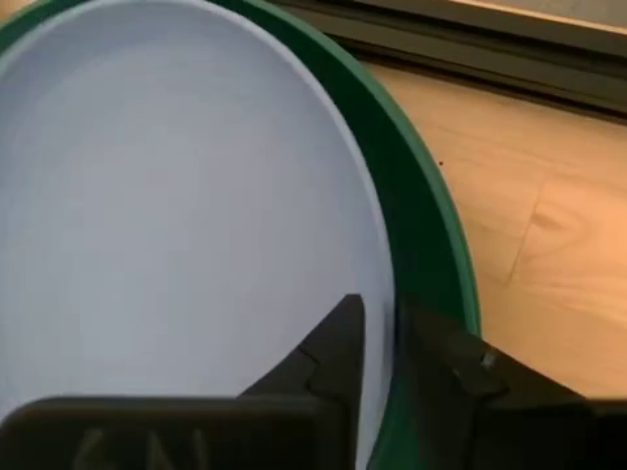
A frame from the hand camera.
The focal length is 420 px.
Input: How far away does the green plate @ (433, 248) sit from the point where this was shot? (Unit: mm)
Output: 128 millimeters
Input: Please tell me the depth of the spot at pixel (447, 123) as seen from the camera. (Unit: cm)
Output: 16.0 centimeters
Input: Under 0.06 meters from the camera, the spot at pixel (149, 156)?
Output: no
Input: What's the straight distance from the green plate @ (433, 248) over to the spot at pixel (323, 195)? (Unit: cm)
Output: 3.8 centimeters
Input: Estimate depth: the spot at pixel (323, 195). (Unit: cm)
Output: 13.5 centimeters
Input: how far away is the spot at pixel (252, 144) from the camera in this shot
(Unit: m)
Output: 0.144 meters
